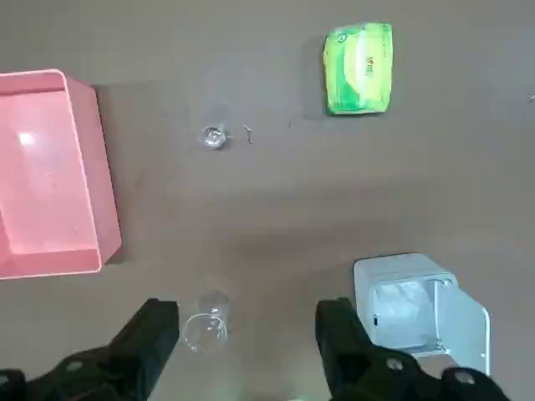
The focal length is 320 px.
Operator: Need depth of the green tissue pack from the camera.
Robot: About 0.509 metres.
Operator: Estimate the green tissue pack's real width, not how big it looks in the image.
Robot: About 0.110 metres.
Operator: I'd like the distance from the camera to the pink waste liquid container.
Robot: About 0.599 metres.
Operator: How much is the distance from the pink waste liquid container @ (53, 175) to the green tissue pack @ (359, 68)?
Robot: About 0.577 metres.
